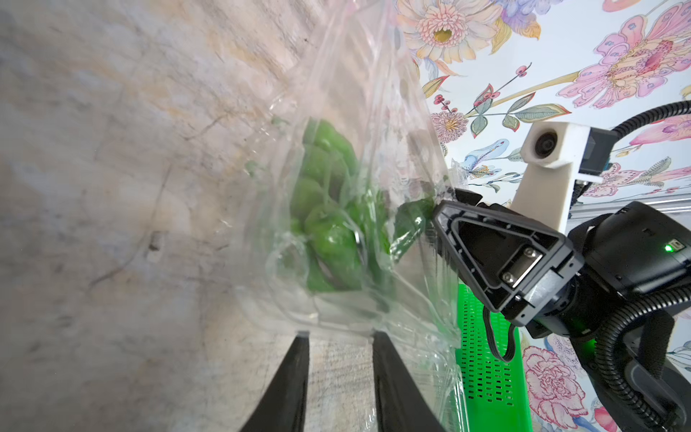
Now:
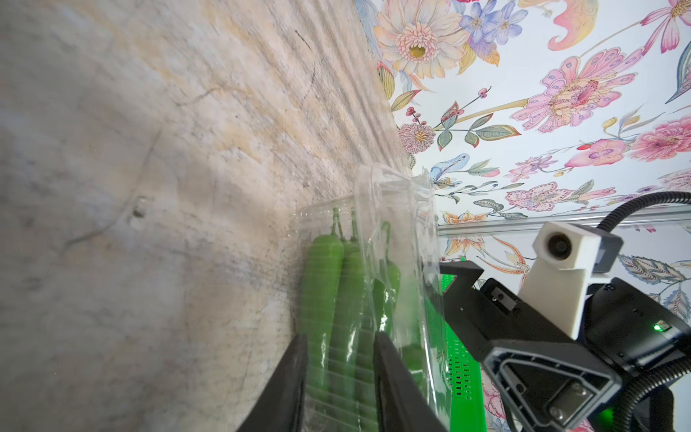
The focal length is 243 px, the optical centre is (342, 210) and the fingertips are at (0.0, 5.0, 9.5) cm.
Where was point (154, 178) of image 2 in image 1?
[167, 212]
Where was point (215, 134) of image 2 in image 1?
[223, 160]
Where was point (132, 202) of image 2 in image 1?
[148, 238]
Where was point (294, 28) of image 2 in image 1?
[303, 37]
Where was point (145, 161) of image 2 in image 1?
[157, 198]
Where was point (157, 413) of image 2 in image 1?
[179, 426]
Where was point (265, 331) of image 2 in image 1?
[282, 344]
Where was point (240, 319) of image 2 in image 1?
[256, 335]
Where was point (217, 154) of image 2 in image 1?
[227, 179]
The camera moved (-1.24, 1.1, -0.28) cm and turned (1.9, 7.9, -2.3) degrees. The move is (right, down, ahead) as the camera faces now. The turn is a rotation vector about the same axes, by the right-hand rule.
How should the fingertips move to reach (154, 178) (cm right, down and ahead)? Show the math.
In image 1: (167, 212)
Lens distortion: small
With the camera's turn undone = (167, 212) rotated by (-1.9, -7.9, 2.3) degrees = (110, 212)
Shift in x = 110 − 154 = -44 px
Pixels from centre = 110 − 342 = -232 px
Depth = (focal length × move right − pixels from centre × move ahead) / shift = (243 × (-1.24) − (-232) × (-0.28)) / (-44) = (-301.32 − 64.96) / (-44) = -366.28 / (-44) = 8.3 cm
Right of the camera = (x − centre x) × depth / focal length = (154 − 342) × 8.3 / 243 = -6.4 cm
Down from the camera = (y − centre y) × depth / focal length = (178 − 210) × 8.3 / 243 = -1.1 cm
Offset = (right, down, depth) − fingertips = (-6.4, -1.1, 8.3) − (0.0, 5.0, 9.5) = (-6.4, -6.1, -1.2) cm
Between the fingers? no
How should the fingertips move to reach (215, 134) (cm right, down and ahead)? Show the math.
In image 1: (223, 160)
Lens distortion: small
With the camera's turn undone = (223, 160) rotated by (-1.9, -7.9, 2.3) degrees = (181, 159)
Shift in x = 181 − 215 = -34 px
Pixels from centre = 181 − 342 = -161 px
Depth = (focal length × move right − pixels from centre × move ahead) / shift = (243 × (-1.24) − (-161) × (-0.28)) / (-34) = (-301.32 − 45.08) / (-34) = -346.4 / (-34) = 10.2 cm
Right of the camera ≈ -5.4 cm
Down from the camera ≈ -3.0 cm
Offset = (right, down, depth) − fingertips = (-5.4, -3.0, 10.2) − (0.0, 5.0, 9.5) = (-5.4, -8.0, 0.7) cm
Between the fingers? no
